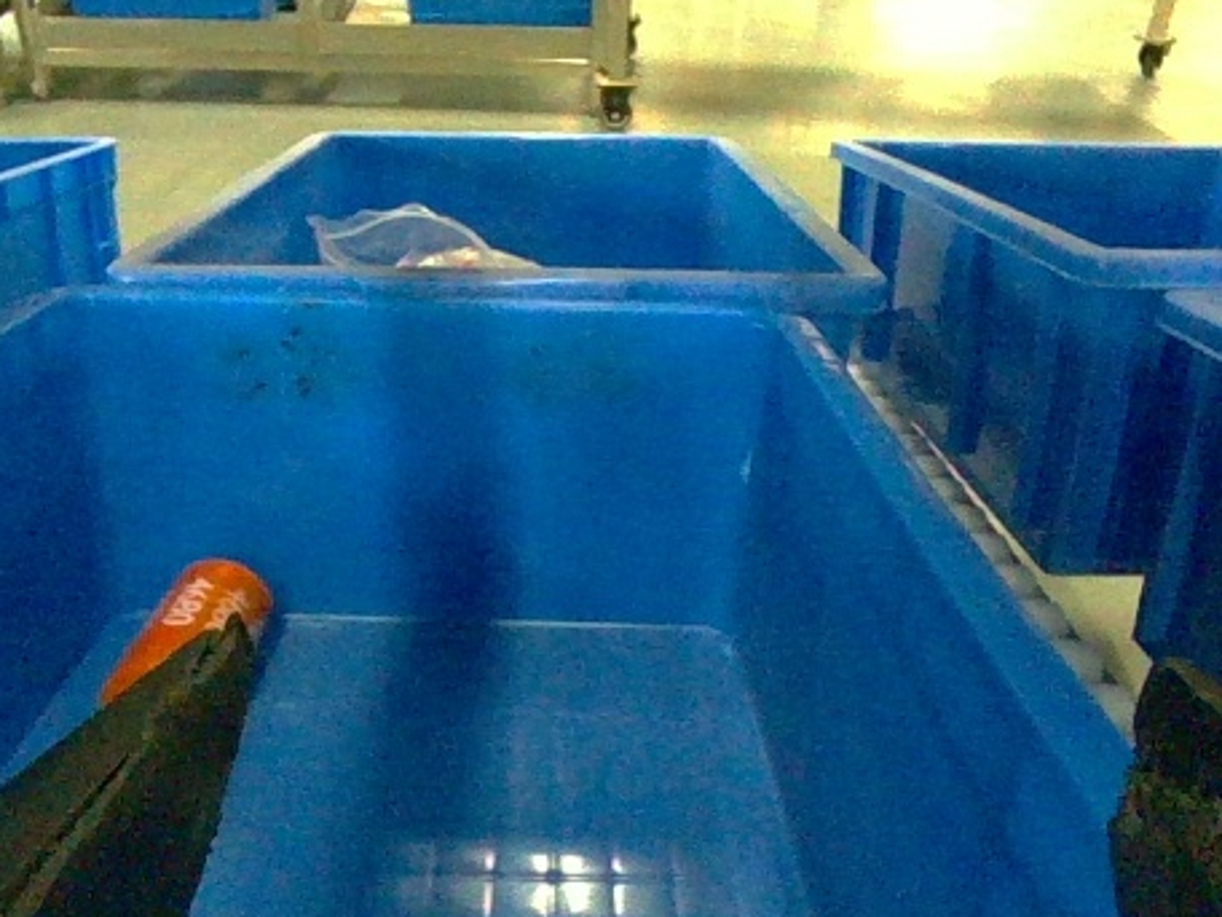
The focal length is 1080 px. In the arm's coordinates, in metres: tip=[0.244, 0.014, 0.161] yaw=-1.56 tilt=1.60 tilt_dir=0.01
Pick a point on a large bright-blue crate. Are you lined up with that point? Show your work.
Large bright-blue crate: at (655, 709)
Going straight down, the gripper lands: below the picture
Error right in the picture ≈ 0.033 m
Error up in the picture ≈ 0.268 m
Picture right, in the arm's axes = (cos(yaw), sin(yaw)) = (cos(-1.56), sin(-1.56)) = (0.011, -1.000)
Picture up, in the arm's axes = (-sin(yaw), cos(yaw)) = (1.000, 0.011)
Move = error right × picture right + error up × picture up = 0.033 × (0.011, -1.000) + 0.268 × (1.000, 0.011) = (0.268, -0.030) m
Target = tip + move = (0.244, 0.014) + (0.268, -0.030) = (0.512, -0.016) m
Length of the move = √(0.268² + (-0.030)²) = 0.270 m
Lined up (within 0.02 m)? 0.270 ≥ 0.02, so no
